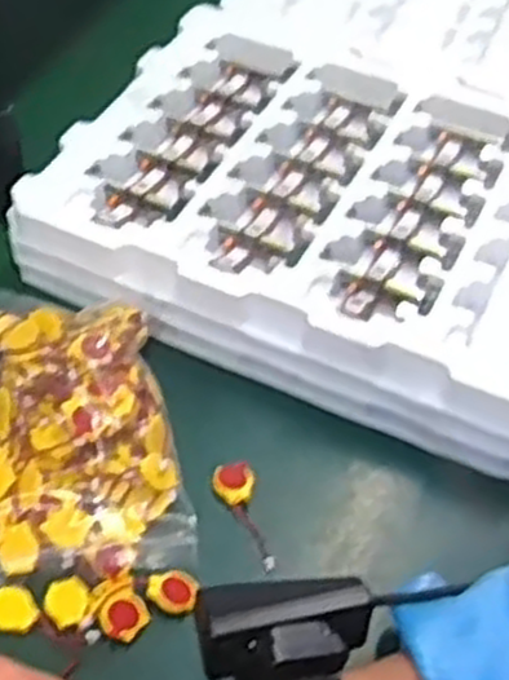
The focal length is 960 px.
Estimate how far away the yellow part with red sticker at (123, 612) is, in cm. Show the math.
Edge pixels: (103, 634), (141, 597)
Actual span ≈ 2.5 cm
Apparent span = √((141 − 103)² + (634 − 597)²) = 53 px
Depth = focal length × actual span / apparent span = 960 × 2.5 / 53 = 45.3 cm
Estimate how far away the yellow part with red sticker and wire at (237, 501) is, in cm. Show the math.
Edge pixels: (239, 460), (266, 575)
Actual span ≈ 5.9 cm
Apparent span = √((266 − 239)² + (575 − 460)²) = 118 px
Depth = focal length × actual span / apparent span = 960 × 5.9 / 118 = 48.0 cm
